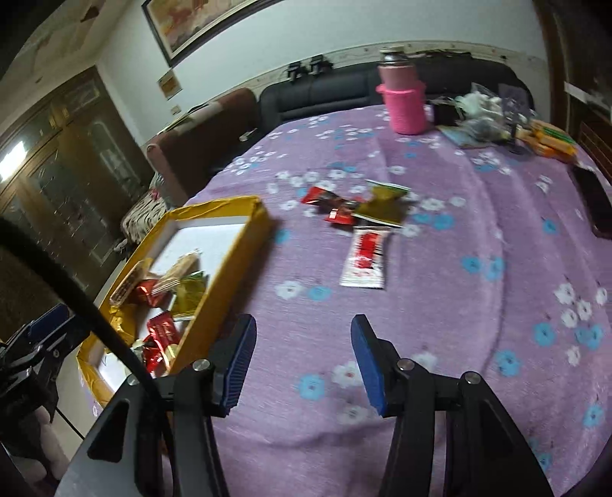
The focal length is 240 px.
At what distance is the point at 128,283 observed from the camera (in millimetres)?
258

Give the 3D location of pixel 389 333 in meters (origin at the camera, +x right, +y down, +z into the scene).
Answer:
(0.067, 0.059, 0.171)

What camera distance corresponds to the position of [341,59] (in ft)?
3.732

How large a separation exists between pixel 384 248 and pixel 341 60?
1.606 m

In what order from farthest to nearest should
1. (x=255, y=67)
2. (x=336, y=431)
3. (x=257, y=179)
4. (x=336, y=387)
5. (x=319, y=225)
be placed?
(x=255, y=67)
(x=257, y=179)
(x=319, y=225)
(x=336, y=387)
(x=336, y=431)

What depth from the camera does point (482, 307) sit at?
0.493ft

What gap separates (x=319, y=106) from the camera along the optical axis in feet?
4.081

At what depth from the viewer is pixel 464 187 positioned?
9.47 inches

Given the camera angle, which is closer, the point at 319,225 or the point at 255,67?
the point at 319,225

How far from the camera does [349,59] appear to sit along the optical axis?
112.1 cm

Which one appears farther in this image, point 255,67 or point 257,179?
point 255,67

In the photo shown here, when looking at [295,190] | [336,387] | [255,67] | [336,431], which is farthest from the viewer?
[255,67]

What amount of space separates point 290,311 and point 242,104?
1.779 m

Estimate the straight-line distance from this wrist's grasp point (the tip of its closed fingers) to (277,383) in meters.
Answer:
0.079

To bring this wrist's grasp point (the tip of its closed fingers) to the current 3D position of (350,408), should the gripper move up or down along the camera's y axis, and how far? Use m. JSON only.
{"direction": "down", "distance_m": 0.070}

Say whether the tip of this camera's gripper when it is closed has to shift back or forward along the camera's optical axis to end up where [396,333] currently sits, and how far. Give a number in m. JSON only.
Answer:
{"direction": "forward", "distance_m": 0.038}

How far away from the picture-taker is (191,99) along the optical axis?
5.654ft

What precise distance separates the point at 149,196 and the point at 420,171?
104.01 inches

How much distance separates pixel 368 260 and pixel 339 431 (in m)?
0.149

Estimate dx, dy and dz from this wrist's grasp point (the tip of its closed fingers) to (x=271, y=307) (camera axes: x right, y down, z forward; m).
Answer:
(-0.032, 0.011, 0.096)

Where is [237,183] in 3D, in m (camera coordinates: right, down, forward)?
(-0.118, -0.135, 0.397)

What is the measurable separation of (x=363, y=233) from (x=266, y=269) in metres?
0.113

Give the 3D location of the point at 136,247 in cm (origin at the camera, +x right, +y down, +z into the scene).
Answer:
(-195.5, -13.2, 226.2)

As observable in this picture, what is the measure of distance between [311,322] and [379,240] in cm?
10.1

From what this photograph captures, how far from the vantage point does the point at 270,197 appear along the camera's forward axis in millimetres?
362

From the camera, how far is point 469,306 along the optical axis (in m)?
0.157

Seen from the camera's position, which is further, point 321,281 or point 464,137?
point 464,137
